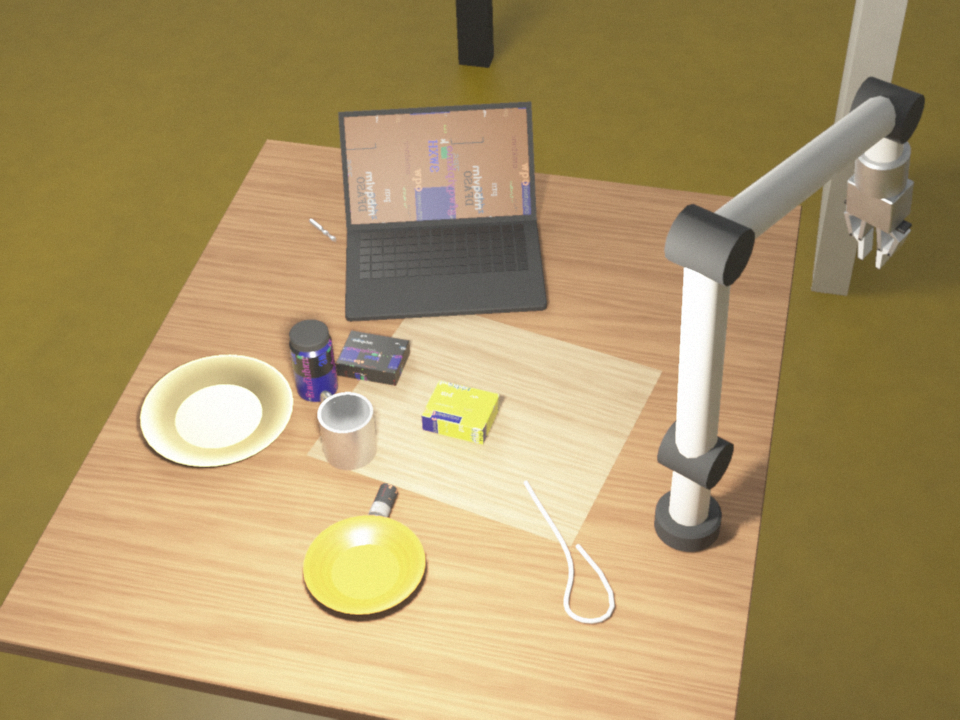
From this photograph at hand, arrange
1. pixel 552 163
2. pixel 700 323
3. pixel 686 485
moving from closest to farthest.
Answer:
pixel 700 323 < pixel 686 485 < pixel 552 163

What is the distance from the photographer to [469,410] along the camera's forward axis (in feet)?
6.57

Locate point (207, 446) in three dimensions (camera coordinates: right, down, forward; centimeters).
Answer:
(-38.1, 12.1, 200.5)

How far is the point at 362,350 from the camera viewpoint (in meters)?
2.10

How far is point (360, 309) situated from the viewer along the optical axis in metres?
2.18

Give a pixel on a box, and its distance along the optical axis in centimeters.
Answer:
[460, 412], 199.9 centimeters

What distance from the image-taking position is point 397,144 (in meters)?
2.29

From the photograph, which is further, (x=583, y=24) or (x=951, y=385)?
(x=583, y=24)

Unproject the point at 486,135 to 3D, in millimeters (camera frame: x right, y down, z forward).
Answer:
(10, -359, 2295)

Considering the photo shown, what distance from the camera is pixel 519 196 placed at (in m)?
2.31

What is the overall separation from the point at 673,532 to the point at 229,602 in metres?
0.57

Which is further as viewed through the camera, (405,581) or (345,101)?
(345,101)

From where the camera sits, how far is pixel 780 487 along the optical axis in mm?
3131

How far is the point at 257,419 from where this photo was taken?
2038 mm

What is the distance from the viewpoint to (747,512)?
1899 millimetres

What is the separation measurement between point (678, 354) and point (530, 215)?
0.37 m

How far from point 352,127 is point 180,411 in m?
0.55

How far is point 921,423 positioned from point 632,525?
1.58 meters
